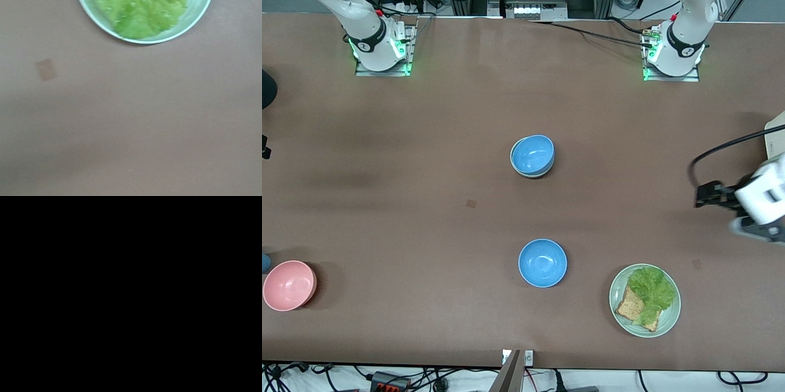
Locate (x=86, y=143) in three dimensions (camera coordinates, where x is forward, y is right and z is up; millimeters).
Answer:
(488, -69, -70)

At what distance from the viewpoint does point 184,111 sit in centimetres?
48.9

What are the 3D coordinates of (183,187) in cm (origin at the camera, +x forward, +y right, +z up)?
(50.9, 8.5, -14.6)

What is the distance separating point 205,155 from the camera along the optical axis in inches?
19.79

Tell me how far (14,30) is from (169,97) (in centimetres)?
24.9

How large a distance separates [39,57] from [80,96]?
82 mm

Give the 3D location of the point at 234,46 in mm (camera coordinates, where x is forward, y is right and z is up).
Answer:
(478, 162, 81)

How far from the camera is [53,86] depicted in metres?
0.472

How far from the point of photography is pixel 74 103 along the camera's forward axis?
1.567ft

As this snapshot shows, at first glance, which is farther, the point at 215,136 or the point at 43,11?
the point at 215,136

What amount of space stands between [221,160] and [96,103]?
223 mm

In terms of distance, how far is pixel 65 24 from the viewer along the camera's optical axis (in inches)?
18.07

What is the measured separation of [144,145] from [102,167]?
74mm

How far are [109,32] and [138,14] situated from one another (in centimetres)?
4.8

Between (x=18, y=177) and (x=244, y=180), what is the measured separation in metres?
0.361

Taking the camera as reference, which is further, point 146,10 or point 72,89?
point 72,89

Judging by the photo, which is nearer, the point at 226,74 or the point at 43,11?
the point at 43,11

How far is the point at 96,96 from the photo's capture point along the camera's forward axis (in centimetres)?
47.8

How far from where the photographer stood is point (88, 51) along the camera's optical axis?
46.7 centimetres

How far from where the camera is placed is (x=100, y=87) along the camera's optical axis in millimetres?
476

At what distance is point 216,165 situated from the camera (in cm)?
50.6
